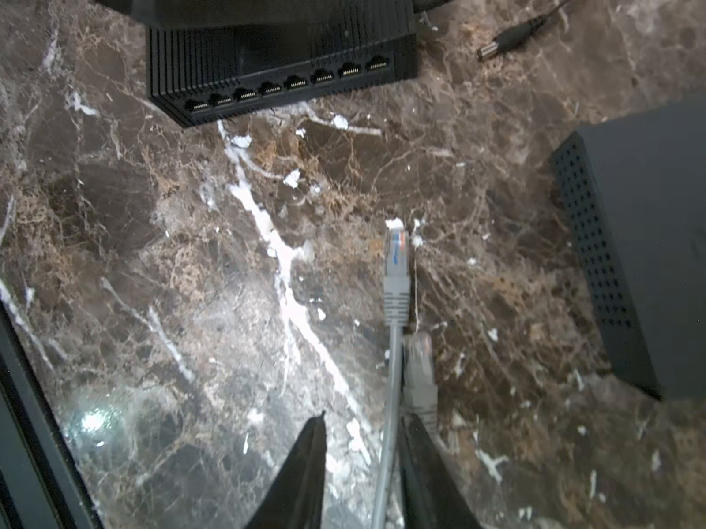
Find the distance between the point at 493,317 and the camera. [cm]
13.9 cm

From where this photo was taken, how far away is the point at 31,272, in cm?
19.4 cm

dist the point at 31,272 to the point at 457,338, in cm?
25.9 cm

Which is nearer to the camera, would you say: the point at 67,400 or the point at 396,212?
the point at 396,212

